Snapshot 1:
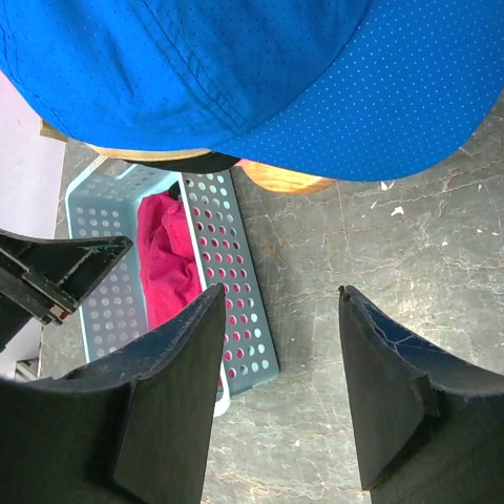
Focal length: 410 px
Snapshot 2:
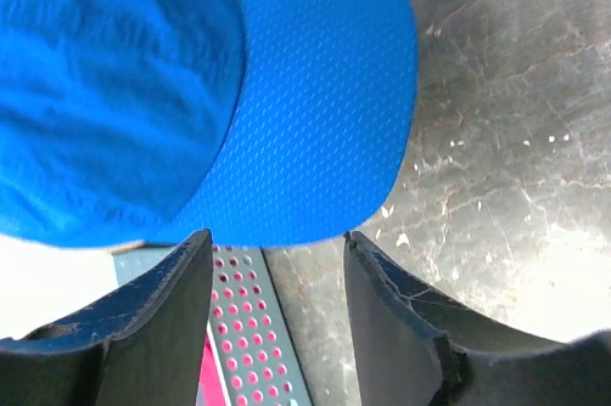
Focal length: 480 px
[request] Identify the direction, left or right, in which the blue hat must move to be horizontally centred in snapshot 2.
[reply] Right
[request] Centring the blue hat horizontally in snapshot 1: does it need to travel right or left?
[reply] Left
